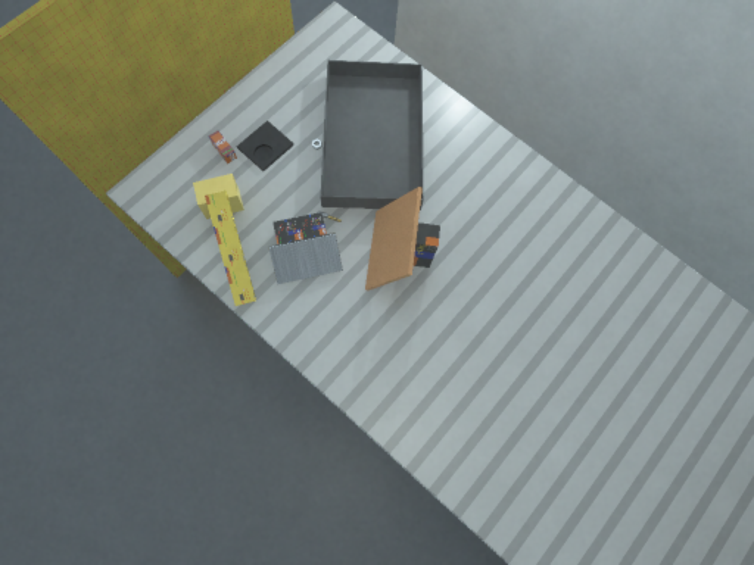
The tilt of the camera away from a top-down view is 18 degrees.
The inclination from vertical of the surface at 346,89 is 90 degrees.
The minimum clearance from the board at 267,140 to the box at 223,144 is 1.3 centimetres.
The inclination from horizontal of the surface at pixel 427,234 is 0 degrees.
